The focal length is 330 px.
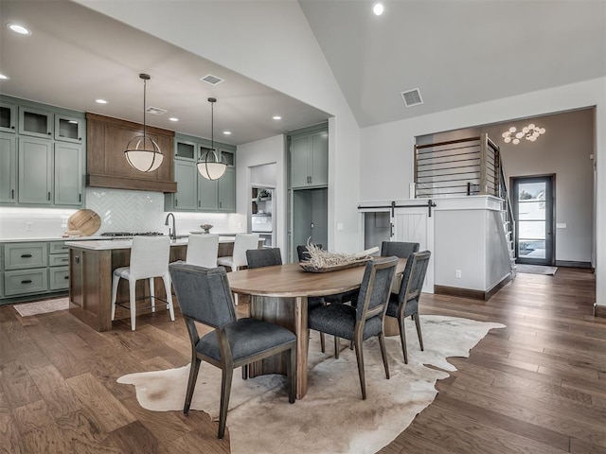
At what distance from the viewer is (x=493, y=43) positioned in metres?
4.35

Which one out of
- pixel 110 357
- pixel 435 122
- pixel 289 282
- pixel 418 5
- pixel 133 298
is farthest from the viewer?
pixel 435 122

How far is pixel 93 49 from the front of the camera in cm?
338

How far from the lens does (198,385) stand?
2328 mm

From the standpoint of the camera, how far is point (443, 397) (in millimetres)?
2176

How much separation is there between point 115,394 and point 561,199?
10.2 m

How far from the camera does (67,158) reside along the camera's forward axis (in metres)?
5.23

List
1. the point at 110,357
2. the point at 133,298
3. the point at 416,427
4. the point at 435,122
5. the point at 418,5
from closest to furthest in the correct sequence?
the point at 416,427, the point at 110,357, the point at 133,298, the point at 418,5, the point at 435,122

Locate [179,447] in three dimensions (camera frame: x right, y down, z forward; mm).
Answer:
(-633, 1133, 1697)

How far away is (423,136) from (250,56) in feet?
10.9

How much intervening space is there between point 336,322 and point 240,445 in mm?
949

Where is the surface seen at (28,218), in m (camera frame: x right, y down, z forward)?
(-4.24, -0.14, 5.12)

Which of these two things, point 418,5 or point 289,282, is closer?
point 289,282

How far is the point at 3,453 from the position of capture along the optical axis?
165cm

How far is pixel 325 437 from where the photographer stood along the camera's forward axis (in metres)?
1.76

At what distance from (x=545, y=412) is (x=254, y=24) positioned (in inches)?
186

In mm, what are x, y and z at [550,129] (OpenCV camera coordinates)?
(6310, -2497, 8438)

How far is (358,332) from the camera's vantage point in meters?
2.18

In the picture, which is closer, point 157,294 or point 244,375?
point 244,375

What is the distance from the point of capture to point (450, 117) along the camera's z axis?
5.40 meters

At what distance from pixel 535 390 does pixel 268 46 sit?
455 centimetres

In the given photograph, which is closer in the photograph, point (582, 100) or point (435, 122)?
point (582, 100)

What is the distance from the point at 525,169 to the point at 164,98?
895 cm
